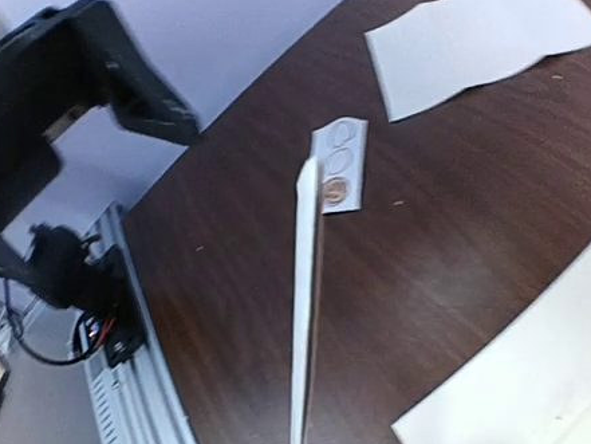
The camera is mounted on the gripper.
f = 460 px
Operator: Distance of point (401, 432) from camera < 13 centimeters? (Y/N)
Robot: N
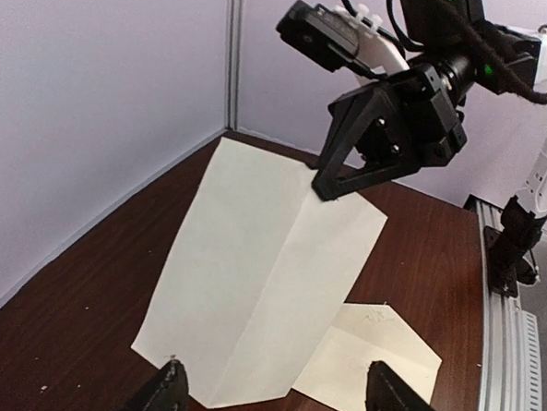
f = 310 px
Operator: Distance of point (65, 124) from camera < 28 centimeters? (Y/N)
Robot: N
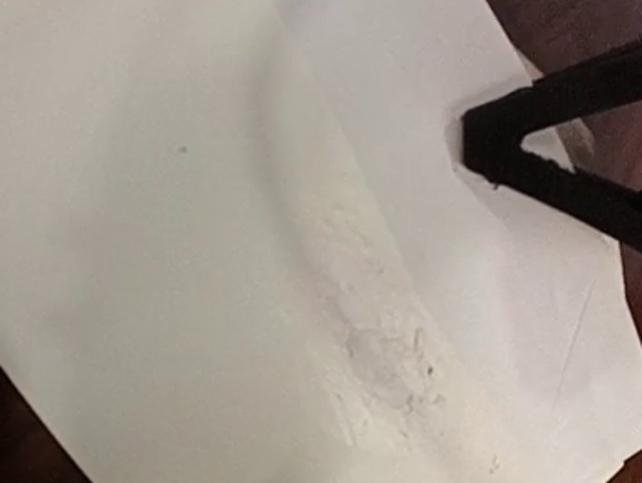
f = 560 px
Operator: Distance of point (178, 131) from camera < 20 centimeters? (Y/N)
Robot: Y
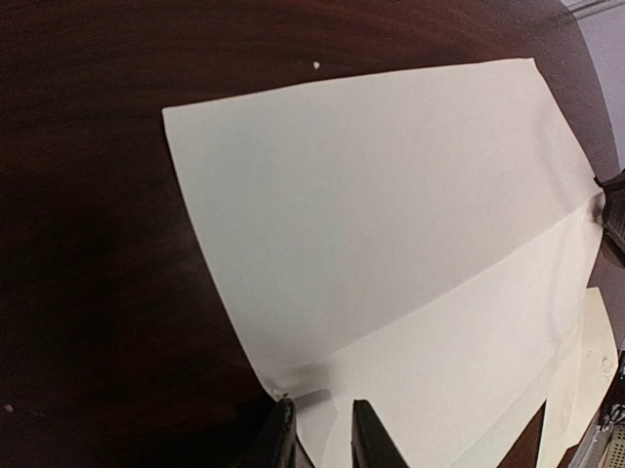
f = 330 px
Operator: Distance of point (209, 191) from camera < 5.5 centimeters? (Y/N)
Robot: N
